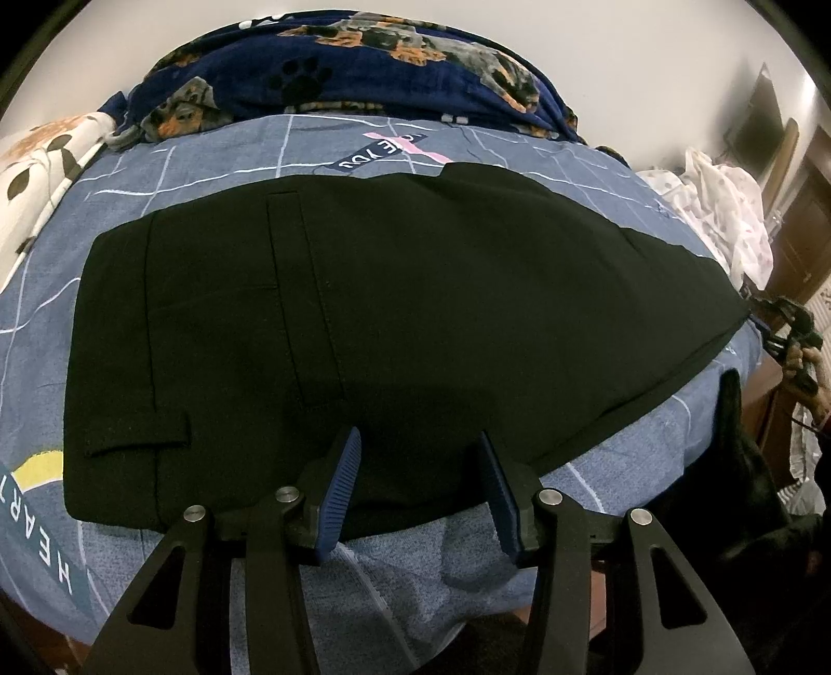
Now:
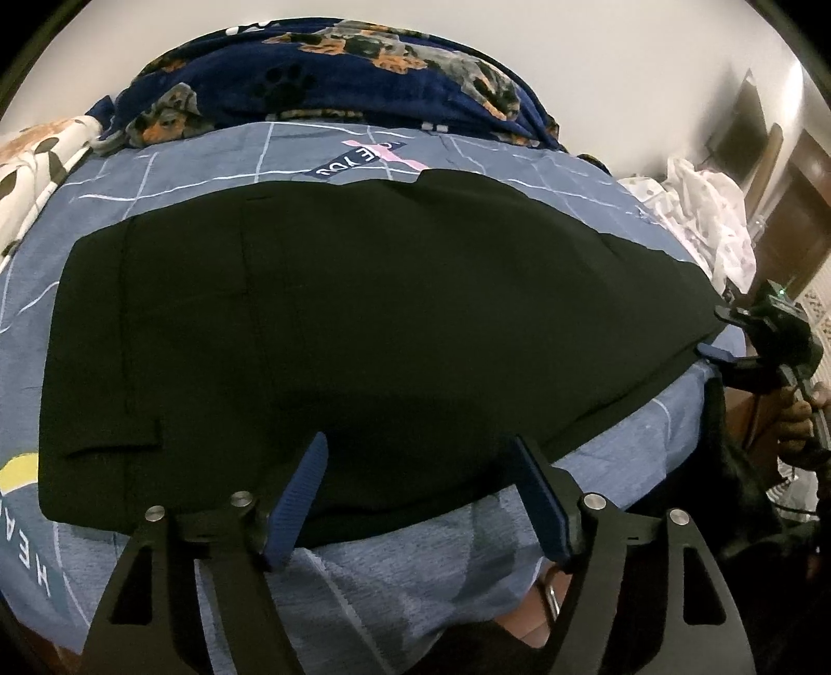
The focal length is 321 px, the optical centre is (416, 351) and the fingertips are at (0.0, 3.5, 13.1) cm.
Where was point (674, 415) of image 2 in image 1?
[693, 411]
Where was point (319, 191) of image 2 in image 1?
[345, 185]
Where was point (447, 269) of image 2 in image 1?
[475, 265]
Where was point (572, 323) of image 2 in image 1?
[596, 319]
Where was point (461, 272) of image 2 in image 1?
[489, 269]
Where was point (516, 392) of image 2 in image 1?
[542, 388]
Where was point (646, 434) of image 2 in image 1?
[665, 431]
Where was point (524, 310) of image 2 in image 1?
[549, 306]
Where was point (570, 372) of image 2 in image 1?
[594, 368]
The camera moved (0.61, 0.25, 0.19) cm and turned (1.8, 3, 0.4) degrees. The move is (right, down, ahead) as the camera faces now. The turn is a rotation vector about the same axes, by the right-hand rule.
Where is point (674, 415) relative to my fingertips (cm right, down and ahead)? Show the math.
Same point in image 1: (693, 411)
Lens distortion: too large to triangulate
Estimated depth ≈ 18.5 cm
Right of the camera ≈ 20.0 cm
Down from the camera ≈ 5.0 cm
Offset = (right, down, depth) − fingertips = (20.0, 5.0, 18.5) − (0.0, 3.5, 13.1) = (20.0, 1.5, 5.4) cm
Between the fingers? no
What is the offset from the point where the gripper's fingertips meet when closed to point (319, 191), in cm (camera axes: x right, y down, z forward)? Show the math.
Same point in image 1: (345, 185)
Lens distortion: too large to triangulate
Estimated depth ≈ 16.2 cm
Right of the camera ≈ -5.6 cm
Down from the camera ≈ -9.2 cm
Offset = (right, down, depth) − fingertips = (-5.6, -9.2, 16.2) − (0.0, 3.5, 13.1) = (-5.6, -12.7, 3.1) cm
Between the fingers? no
